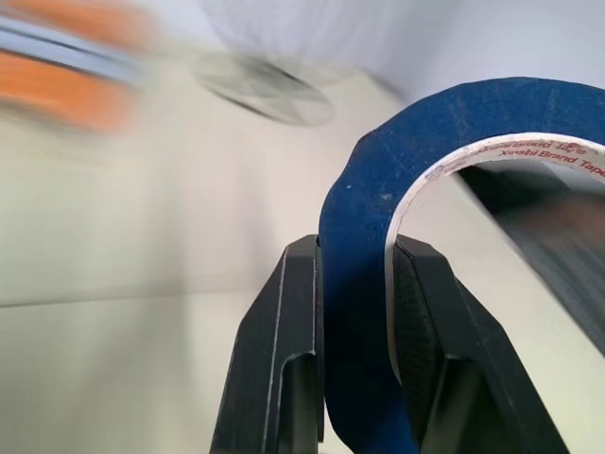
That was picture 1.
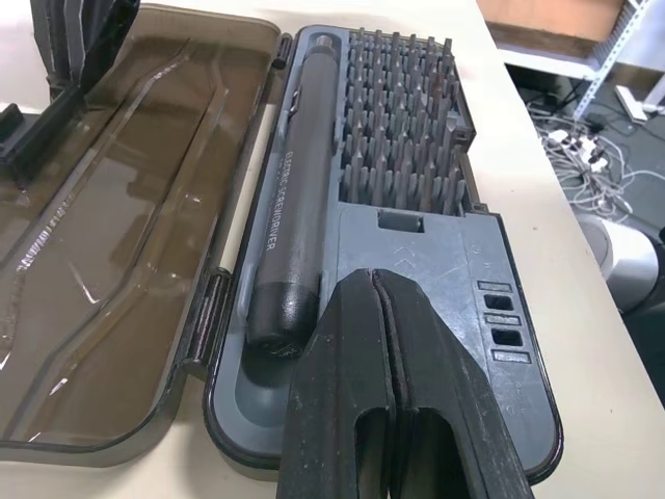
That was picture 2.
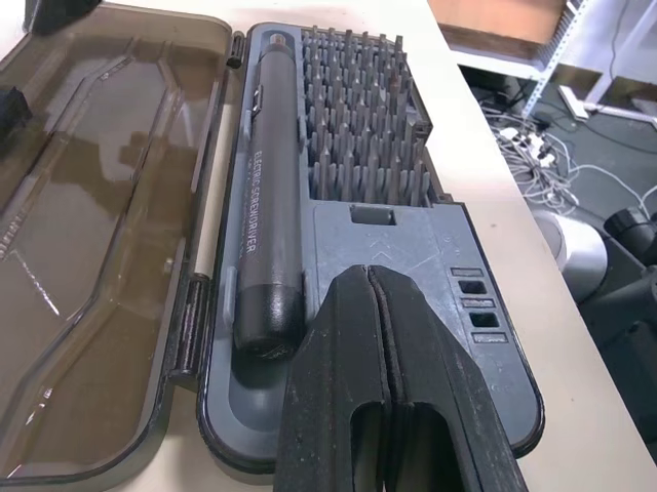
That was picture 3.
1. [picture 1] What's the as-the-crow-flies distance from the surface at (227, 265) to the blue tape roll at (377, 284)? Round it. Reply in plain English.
Straight-line distance, the surface at (227, 265) to the blue tape roll at (377, 284): 8 inches.
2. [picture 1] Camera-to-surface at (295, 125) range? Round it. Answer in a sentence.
The surface at (295, 125) lies at roughly 17 inches from the camera.
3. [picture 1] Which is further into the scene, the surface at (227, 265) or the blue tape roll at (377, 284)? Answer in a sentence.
Of the two, the surface at (227, 265) and the blue tape roll at (377, 284), the farther is the surface at (227, 265).
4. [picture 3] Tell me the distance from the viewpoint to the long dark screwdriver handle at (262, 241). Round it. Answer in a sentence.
Seen from the camera, the long dark screwdriver handle at (262, 241) lies at a depth of 4 inches.
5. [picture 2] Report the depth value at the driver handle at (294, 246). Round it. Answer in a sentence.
The driver handle at (294, 246) sits 4 inches from the camera.
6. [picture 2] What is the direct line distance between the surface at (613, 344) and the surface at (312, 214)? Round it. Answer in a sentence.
As the crow flies, the surface at (613, 344) to the surface at (312, 214) is 4 inches.
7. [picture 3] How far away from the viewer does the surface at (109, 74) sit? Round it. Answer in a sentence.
The distance from the camera to the surface at (109, 74) is 7 inches.
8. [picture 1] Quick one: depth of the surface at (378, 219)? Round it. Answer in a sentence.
The surface at (378, 219) appears at a camera distance of 3 inches.
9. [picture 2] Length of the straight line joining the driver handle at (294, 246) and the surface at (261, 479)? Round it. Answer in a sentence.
A straight line from the driver handle at (294, 246) to the surface at (261, 479) would be 2 inches long.
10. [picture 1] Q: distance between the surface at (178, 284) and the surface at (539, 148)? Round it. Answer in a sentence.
A straight line from the surface at (178, 284) to the surface at (539, 148) would be 8 inches long.
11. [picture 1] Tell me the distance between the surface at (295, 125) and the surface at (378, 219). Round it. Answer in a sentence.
A straight line from the surface at (295, 125) to the surface at (378, 219) would be 15 inches long.
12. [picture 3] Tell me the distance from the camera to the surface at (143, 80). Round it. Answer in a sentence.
From where the picture was taken, the surface at (143, 80) is about 7 inches away.
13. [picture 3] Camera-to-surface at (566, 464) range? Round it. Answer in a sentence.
The camera's distance to the surface at (566, 464) comes out to 4 inches.
